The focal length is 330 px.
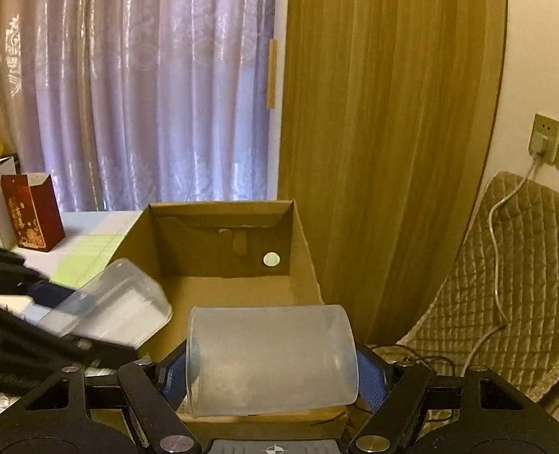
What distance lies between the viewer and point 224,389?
0.111m

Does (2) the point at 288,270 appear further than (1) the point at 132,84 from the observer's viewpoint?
No

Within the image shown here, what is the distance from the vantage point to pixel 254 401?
0.360 feet

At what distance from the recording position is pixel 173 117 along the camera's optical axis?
1445 mm

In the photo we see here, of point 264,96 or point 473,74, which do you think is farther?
point 264,96

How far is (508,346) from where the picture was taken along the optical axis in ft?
1.562

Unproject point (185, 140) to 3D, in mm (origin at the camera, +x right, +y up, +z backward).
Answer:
(-438, 412, -1497)

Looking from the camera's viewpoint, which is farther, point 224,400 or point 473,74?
point 473,74

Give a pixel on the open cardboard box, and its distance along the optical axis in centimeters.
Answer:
[226,244], 48.5 centimeters

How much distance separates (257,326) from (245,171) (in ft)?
4.848

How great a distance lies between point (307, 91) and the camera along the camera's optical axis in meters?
0.628

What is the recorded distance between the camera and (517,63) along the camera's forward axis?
54.0 centimetres

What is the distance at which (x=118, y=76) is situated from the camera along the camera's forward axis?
1.313m

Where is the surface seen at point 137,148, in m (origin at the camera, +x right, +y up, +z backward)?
(-0.676, 0.390, -1.479)

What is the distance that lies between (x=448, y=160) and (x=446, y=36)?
290 millimetres

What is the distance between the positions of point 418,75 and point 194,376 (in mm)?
707

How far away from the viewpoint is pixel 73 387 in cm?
6.6

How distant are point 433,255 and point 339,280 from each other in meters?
0.263
